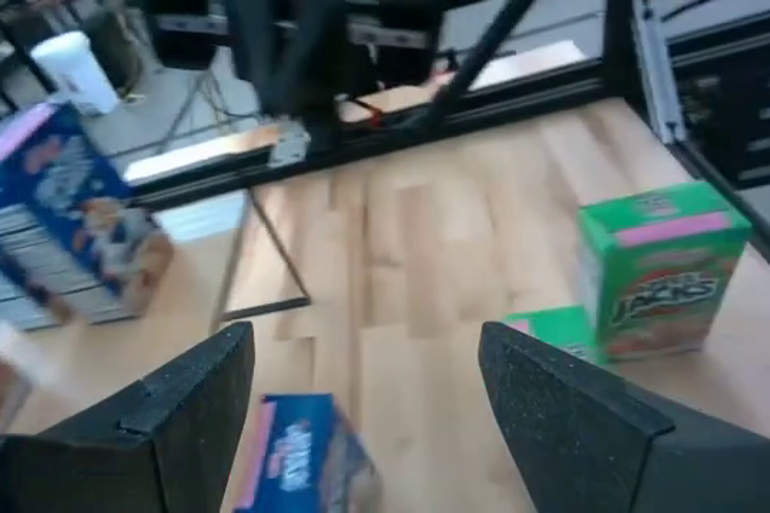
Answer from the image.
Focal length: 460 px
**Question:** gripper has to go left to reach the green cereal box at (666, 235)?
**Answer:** no

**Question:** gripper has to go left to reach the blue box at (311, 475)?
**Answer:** yes

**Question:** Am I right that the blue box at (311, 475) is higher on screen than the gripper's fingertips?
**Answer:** no

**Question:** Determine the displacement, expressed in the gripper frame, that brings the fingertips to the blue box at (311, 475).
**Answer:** 1.7 centimeters to the left, 11.4 centimeters down, 7.3 centimeters forward

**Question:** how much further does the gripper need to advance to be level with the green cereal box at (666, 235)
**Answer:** about 14.1 centimeters

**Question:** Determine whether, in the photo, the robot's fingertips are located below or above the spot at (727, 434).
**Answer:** above

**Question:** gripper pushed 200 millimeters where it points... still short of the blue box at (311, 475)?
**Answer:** no

